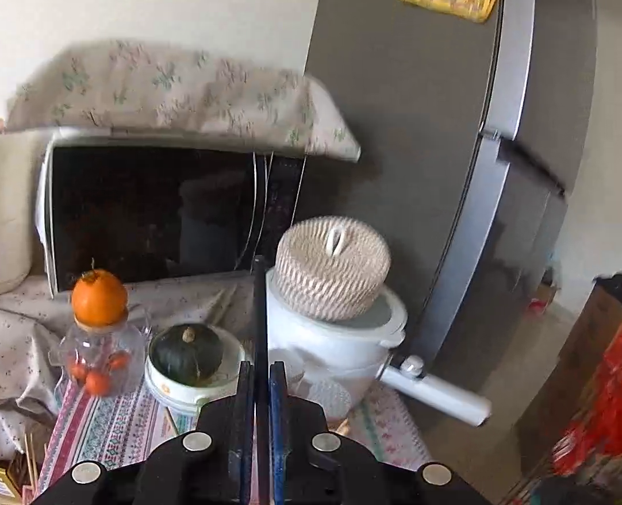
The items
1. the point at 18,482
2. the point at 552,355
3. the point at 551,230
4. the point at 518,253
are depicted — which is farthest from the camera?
the point at 552,355

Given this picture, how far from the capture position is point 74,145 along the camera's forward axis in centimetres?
40.3

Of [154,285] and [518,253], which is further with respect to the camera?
[518,253]

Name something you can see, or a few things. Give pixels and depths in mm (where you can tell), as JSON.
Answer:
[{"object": "orange", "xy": [98, 297], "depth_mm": 408}, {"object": "microwave", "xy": [160, 215], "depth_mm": 539}, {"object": "dark green squash", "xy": [187, 350], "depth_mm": 476}, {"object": "black chopstick", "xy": [261, 313]}, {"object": "grey fridge", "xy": [467, 169], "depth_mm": 603}]

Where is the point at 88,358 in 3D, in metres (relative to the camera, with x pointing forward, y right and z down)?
(0.430, -0.326, 0.152)

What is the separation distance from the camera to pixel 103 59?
366 millimetres

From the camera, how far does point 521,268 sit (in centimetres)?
86.7

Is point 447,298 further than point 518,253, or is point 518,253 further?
point 518,253

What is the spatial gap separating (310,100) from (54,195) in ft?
1.492

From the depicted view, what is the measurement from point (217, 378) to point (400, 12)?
83.0cm

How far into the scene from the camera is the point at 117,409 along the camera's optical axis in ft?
1.440

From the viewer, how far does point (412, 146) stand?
0.692m

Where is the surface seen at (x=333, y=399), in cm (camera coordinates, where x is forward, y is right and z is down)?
(44.1, 3.4, 19.2)

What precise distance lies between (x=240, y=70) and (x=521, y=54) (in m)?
0.494

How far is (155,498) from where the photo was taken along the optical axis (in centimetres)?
5.3

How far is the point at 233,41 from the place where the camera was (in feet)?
2.576

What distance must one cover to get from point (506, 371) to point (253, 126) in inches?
61.74

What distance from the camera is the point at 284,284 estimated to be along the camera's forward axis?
485mm
